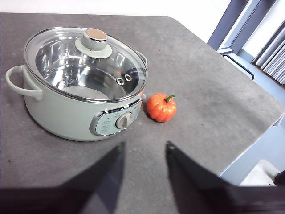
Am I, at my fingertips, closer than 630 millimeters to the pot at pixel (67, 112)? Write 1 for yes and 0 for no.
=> 1
